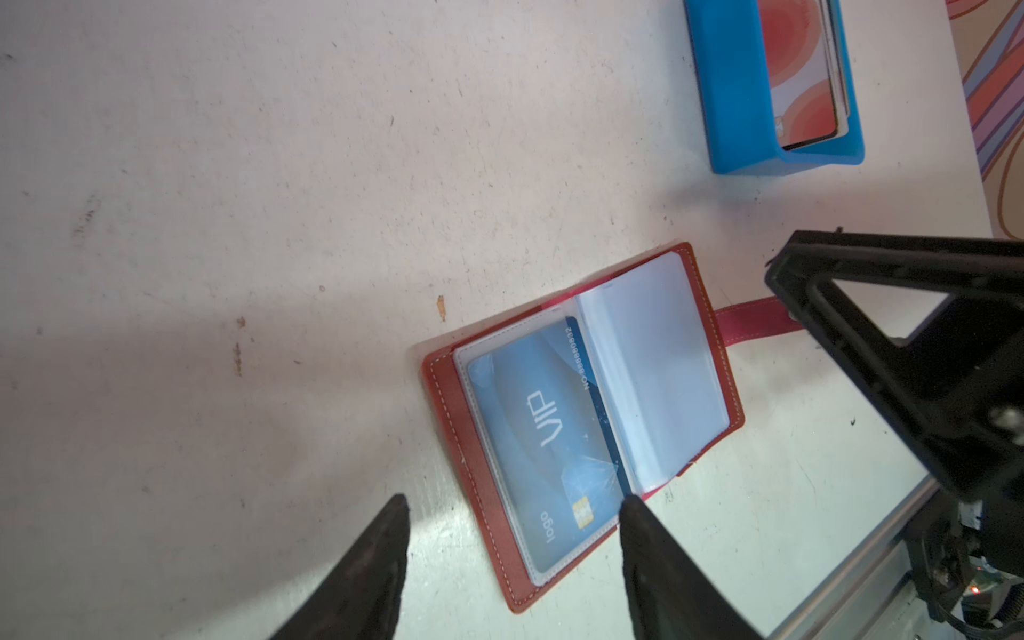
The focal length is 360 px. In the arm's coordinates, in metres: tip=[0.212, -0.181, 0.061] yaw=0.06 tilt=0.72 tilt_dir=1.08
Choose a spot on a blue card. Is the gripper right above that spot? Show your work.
Blue card: pixel (560, 470)
Spot straight below the gripper: (461, 473)
Offset right in the image ≈ 0.042 m
Offset up in the image ≈ -0.003 m
Image right, in the arm's axes = (cos(yaw), sin(yaw)) = (cos(0.06), sin(0.06)) = (0.998, 0.060)
Image up, in the arm's axes = (-sin(yaw), cos(yaw)) = (-0.060, 0.998)
Move = offset right · image right + offset up · image up = 0.042 · (0.998, 0.060) + (-0.003) · (-0.060, 0.998) = (0.042, 0.000) m
Target = tip + move = (0.212, -0.181) + (0.042, 0.000) = (0.254, -0.181) m
Distance to move = √(0.042² + 0.000²) = 0.042 m
Lined up (within 0.02 m)? 0.042 ≥ 0.02, so no
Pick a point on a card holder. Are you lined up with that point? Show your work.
Card holder: pixel (584, 398)
Spot straight below the gripper: (461, 473)
Offset right in the image ≈ 0.055 m
Offset up in the image ≈ 0.025 m
Image right, in the arm's axes = (cos(yaw), sin(yaw)) = (cos(0.06), sin(0.06)) = (0.998, 0.060)
Image up, in the arm's axes = (-sin(yaw), cos(yaw)) = (-0.060, 0.998)
Move = offset right · image right + offset up · image up = 0.055 · (0.998, 0.060) + 0.025 · (-0.060, 0.998) = (0.053, 0.028) m
Target = tip + move = (0.212, -0.181) + (0.053, 0.028) = (0.265, -0.153) m
Distance to move = √(0.053² + 0.028²) = 0.060 m
Lined up (within 0.02 m)? 0.060 ≥ 0.02, so no
